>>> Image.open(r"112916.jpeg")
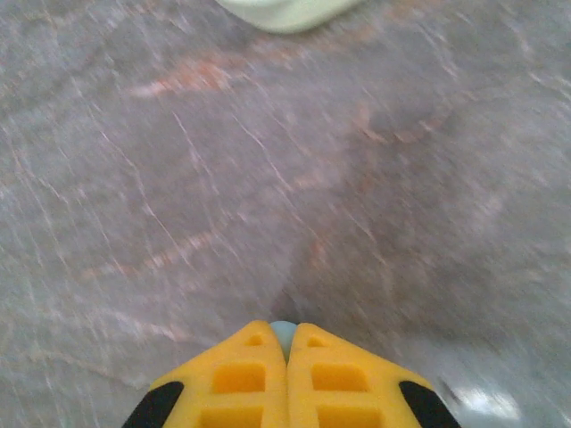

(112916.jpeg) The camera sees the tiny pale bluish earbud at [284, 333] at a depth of 8.5 cm.
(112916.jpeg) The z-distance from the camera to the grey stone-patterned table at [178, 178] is 10.8 cm.
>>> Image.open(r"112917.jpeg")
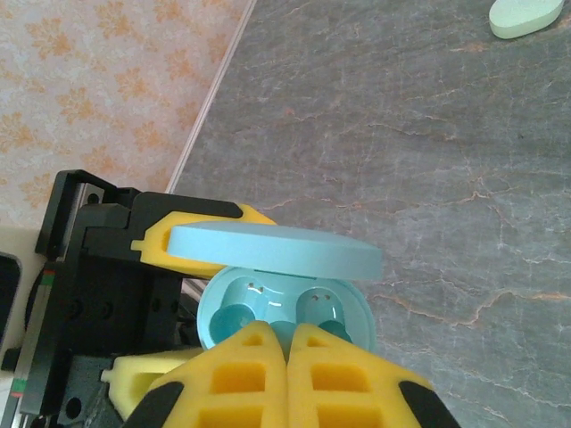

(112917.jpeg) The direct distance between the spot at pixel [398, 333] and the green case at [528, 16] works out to 32.9 cm.
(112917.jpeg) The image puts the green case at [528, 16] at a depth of 32.5 cm.
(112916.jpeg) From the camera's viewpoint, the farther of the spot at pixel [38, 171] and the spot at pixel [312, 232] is the spot at pixel [38, 171].
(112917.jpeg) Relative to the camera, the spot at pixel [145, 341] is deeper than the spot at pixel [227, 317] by 2.9 cm.
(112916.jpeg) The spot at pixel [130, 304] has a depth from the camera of 12.1 cm.
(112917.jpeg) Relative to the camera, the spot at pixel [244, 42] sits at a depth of 58.7 cm.
